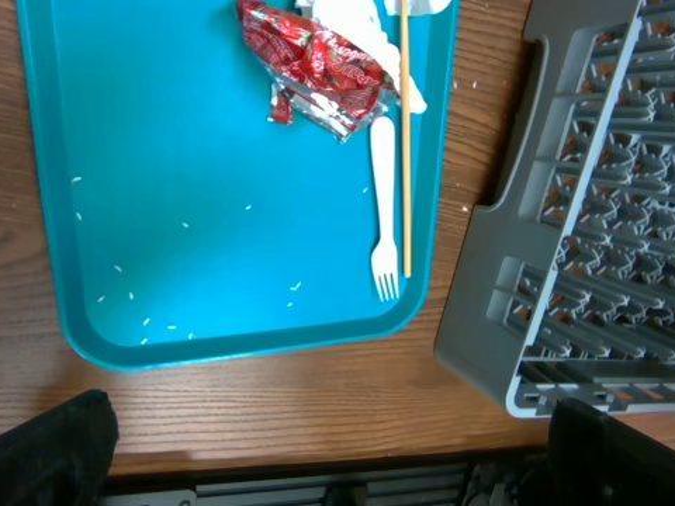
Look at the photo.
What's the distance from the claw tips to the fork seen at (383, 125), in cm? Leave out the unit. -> 31.2
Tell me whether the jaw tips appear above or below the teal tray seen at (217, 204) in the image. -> below
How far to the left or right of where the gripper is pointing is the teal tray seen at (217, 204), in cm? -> 8.8 to the left
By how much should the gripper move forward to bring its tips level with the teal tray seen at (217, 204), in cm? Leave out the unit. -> 25.8
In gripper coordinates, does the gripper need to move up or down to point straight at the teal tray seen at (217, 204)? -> down
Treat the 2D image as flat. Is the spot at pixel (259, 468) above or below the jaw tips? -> below
